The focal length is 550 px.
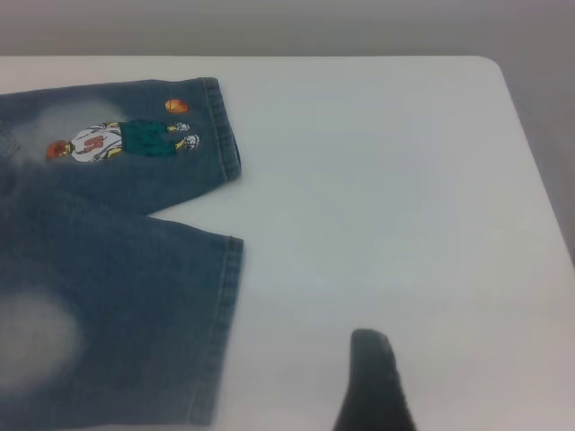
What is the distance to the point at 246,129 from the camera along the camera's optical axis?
25.57 inches

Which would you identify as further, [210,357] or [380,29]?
[380,29]

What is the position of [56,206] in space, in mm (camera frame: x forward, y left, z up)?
(562, 231, 16)

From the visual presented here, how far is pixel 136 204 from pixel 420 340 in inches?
12.34

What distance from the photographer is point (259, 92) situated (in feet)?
2.272

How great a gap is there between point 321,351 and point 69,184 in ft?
1.052

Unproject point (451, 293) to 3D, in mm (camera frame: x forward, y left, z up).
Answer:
(508, -156, -67)

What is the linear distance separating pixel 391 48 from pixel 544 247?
0.396 meters

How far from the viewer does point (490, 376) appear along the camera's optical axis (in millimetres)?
458

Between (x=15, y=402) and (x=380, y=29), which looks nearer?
(x=15, y=402)

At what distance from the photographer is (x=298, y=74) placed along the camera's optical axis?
0.714 m

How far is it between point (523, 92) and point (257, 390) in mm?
632

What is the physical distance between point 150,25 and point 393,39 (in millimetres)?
351

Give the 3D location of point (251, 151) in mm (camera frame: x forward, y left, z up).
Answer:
(628, 37, 81)

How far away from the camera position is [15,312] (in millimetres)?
488

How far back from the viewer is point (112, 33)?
0.807 m

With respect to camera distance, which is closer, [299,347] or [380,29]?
[299,347]

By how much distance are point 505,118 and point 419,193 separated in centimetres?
16.8

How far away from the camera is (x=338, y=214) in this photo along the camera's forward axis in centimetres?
56.8

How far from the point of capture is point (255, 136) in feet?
2.109

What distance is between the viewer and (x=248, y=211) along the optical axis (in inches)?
22.52
